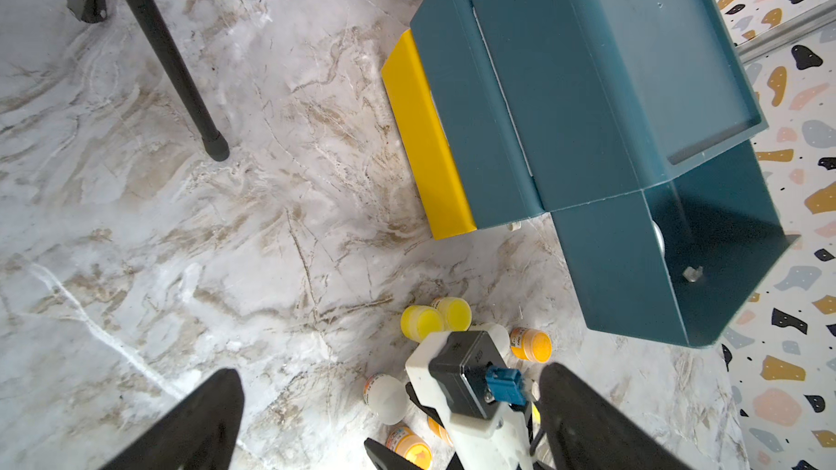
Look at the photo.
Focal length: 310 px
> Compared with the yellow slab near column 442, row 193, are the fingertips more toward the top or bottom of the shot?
bottom
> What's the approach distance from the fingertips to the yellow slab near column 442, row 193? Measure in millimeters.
228 millimeters
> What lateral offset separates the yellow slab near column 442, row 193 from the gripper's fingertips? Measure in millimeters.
54 millimeters right
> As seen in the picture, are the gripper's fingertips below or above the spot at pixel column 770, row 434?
above
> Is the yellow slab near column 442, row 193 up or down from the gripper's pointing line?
down
